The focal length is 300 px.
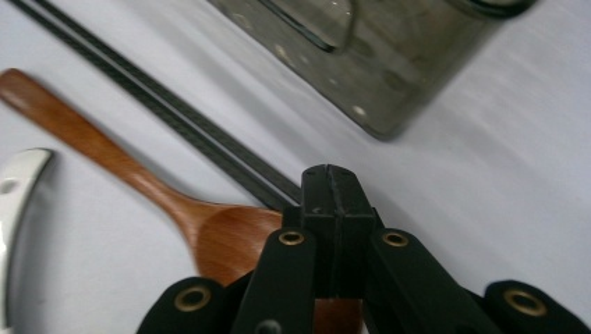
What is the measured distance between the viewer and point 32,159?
12.3 cm

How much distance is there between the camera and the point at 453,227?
12.6cm

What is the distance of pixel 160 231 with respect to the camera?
120 mm

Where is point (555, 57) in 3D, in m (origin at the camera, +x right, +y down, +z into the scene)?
(0.132, -0.056, 0.153)

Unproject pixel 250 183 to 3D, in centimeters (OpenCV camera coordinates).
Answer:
(-1.9, 0.7, 12.8)

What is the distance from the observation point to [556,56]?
0.15 meters

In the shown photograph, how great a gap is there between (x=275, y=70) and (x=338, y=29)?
4.9cm

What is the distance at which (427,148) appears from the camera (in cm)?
13.7

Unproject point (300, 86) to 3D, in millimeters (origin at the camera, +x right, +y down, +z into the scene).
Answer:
(2, -38, 142)

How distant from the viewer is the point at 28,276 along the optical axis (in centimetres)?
11.6

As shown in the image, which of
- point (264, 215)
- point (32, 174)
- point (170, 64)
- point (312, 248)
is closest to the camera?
point (312, 248)

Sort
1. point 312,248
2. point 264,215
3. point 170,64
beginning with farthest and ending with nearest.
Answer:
1. point 170,64
2. point 264,215
3. point 312,248

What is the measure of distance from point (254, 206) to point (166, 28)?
10.2 centimetres

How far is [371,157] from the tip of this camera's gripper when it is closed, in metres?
0.04

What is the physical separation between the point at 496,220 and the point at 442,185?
0.03 metres

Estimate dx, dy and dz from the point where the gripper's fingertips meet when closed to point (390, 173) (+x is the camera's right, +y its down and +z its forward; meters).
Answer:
(0.033, -0.004, 0.020)

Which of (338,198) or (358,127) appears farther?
(358,127)

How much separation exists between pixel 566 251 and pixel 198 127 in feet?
0.54

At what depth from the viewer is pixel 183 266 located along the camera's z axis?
0.12 m

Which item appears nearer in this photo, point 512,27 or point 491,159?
point 491,159

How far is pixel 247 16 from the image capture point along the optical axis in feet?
0.45

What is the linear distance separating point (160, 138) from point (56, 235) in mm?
56

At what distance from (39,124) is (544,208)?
0.22 metres

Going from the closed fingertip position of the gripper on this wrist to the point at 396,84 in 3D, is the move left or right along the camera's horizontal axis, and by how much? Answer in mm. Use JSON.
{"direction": "right", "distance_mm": 25}

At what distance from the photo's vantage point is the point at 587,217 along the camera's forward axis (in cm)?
12.9

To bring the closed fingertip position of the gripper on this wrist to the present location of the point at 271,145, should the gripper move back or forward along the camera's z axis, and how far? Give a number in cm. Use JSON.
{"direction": "forward", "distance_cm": 2.0}

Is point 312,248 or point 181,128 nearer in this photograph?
point 312,248
